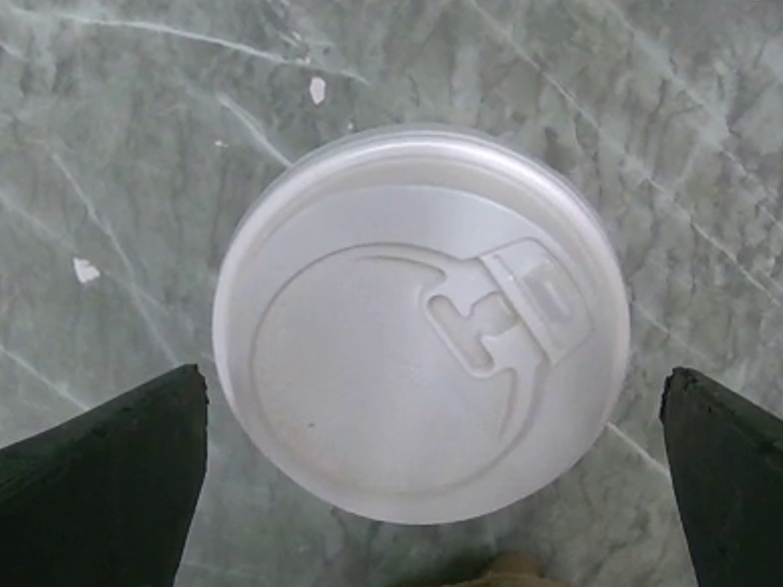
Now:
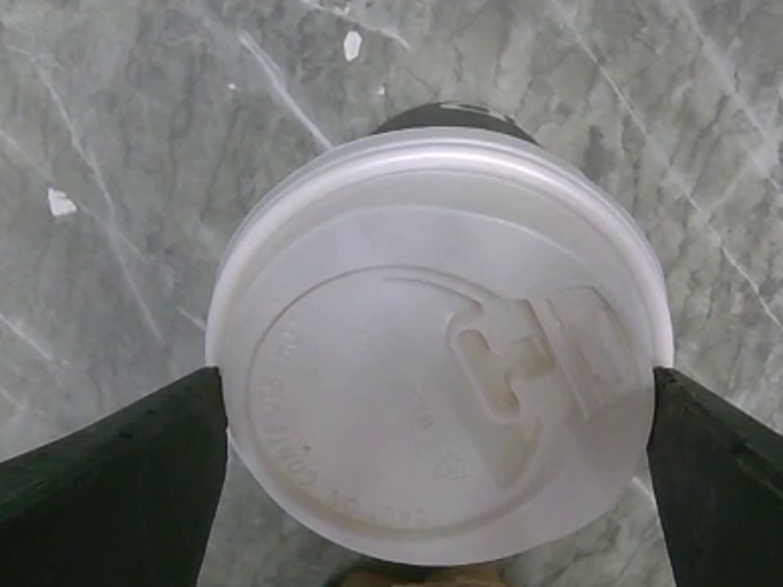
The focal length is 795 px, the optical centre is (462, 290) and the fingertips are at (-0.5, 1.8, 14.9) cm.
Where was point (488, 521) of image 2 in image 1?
[483, 474]
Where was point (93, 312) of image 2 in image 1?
[127, 367]
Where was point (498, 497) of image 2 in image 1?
[489, 450]
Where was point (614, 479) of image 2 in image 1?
[590, 420]
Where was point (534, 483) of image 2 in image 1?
[518, 431]
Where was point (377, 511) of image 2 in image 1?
[383, 477]
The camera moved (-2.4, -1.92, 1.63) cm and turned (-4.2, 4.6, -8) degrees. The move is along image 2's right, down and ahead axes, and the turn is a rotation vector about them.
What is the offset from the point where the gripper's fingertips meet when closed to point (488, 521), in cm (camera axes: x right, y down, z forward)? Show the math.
Same point in image 1: (483, 474)
Lens distortion: small
With the camera's turn undone = (483, 474) rotated by (4.2, -4.6, 8) degrees = (398, 411)
Shift in y = 411 - 521 = -110 px
Pixels from centre = 411 - 290 = 121 px
Depth = (focal length * move down - pixels from centre * move ahead) / shift = (795 * (-1.92) - 121 * 1.63) / (-110) = (-1526.4 - 197.23) / (-110) = -1723.63 / (-110) = 15.7 cm
Right of the camera = (x - centre x) * depth / focal length = (488 - 462) * 15.7 / 795 = 0.5 cm
Down from the camera = (y - centre y) * depth / focal length = (521 - 290) * 15.7 / 795 = 4.6 cm
Offset = (right, down, depth) - fingertips = (0.5, 4.6, 15.7) - (-0.5, 1.8, 14.9) = (1.0, 2.8, 0.8) cm
Between the fingers? no
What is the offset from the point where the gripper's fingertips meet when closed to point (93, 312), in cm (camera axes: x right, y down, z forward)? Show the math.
Same point in image 1: (127, 367)
Lens distortion: small
With the camera's turn undone = (127, 367) rotated by (4.2, -4.6, 8) degrees = (46, 257)
Shift in y = 257 - 312 = -55 px
Pixels from centre = 257 - 290 = -33 px
Depth = (focal length * move down - pixels from centre * move ahead) / shift = (795 * (-1.92) - (-33) * 1.63) / (-55) = (-1526.4 - (-53.79)) / (-55) = -1472.61 / (-55) = 26.8 cm
Right of the camera = (x - centre x) * depth / focal length = (93 - 462) * 26.8 / 795 = -12.4 cm
Down from the camera = (y - centre y) * depth / focal length = (312 - 290) * 26.8 / 795 = 0.7 cm
Offset = (right, down, depth) - fingertips = (-12.4, 0.7, 26.8) - (-0.5, 1.8, 14.9) = (-11.9, -1.1, 11.9) cm
Between the fingers? no
